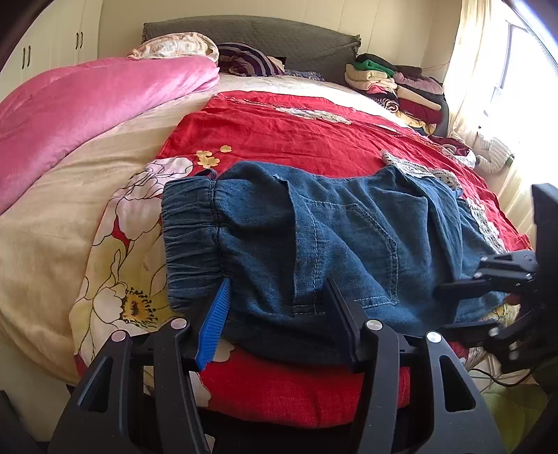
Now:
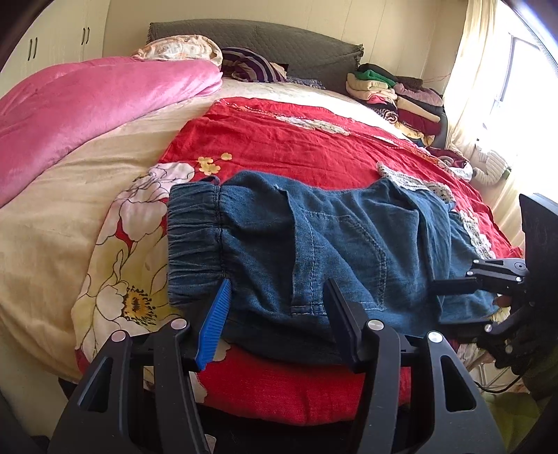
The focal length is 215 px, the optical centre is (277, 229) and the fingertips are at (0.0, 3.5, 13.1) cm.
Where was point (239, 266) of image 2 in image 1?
[238, 267]
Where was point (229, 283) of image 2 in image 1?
[229, 282]
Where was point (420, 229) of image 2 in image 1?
[431, 215]
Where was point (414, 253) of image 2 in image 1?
[426, 241]
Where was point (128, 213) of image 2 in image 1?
[125, 211]
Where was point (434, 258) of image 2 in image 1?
[447, 245]
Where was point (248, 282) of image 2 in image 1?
[247, 283]
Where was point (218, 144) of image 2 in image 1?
[217, 136]
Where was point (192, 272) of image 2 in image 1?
[191, 275]
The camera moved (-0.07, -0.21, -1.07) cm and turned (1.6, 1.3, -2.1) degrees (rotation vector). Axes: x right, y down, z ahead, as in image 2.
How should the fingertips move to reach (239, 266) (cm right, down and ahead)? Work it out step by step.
Match in image 1: (238, 267)
Lens distortion: small
Without the rotation = (238, 267) rotated by (-1.6, -1.3, 2.1) degrees = (231, 272)
Shift in x = 231 - 239 = -8 px, too small to triangulate
Depth by eye ≈ 11.9 cm
Right of the camera = (x - centre x) × depth / focal length = (239 - 277) × 11.9 / 215 = -2.1 cm
Down from the camera = (y - centre y) × depth / focal length = (266 - 229) × 11.9 / 215 = 2.0 cm
From the fingertips = (right, down, depth) - fingertips = (-2.1, 2.0, 11.9) - (0.0, 3.5, 13.1) = (-2.1, -1.5, -1.2) cm
Between the fingers? maybe
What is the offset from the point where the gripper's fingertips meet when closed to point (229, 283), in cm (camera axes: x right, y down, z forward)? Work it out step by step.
Match in image 1: (229, 282)
Lens distortion: small
Without the rotation = (229, 282) rotated by (-1.6, -1.3, 2.1) degrees = (221, 287)
Shift in x = 221 - 229 = -8 px, too small to triangulate
Depth by eye ≈ 11.3 cm
Right of the camera = (x - centre x) × depth / focal length = (229 - 277) × 11.3 / 215 = -2.5 cm
Down from the camera = (y - centre y) × depth / focal length = (283 - 229) × 11.3 / 215 = 2.8 cm
From the fingertips = (right, down, depth) - fingertips = (-2.5, 2.8, 11.3) - (0.0, 3.5, 13.1) = (-2.5, -0.7, -1.8) cm
Between the fingers? maybe
